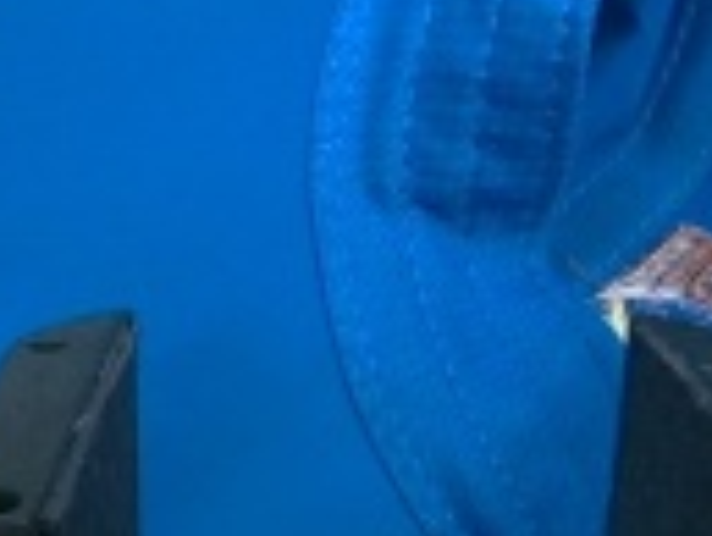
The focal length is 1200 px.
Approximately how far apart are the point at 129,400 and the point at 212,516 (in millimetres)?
32

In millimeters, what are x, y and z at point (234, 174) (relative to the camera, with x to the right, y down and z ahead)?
(-14, -10, 139)

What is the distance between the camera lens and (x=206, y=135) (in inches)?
5.42

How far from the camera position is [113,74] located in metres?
0.133

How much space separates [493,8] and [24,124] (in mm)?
53

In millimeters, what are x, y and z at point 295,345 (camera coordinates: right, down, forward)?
(-7, 9, 138)

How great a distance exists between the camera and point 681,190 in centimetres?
16.0

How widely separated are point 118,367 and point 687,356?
0.047 m

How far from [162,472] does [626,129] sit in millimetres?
77

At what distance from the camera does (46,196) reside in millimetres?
130

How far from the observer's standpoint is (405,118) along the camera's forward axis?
143 millimetres

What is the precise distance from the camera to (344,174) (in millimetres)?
143

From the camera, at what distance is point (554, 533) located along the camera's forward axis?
13.0cm

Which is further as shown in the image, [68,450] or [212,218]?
[212,218]

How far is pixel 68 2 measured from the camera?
0.131 m

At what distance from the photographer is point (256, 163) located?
0.459ft

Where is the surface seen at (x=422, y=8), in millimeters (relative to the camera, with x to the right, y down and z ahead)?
(7, -29, 143)

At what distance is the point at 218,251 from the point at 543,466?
0.144 feet

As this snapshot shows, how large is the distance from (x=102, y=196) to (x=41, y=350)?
0.036m
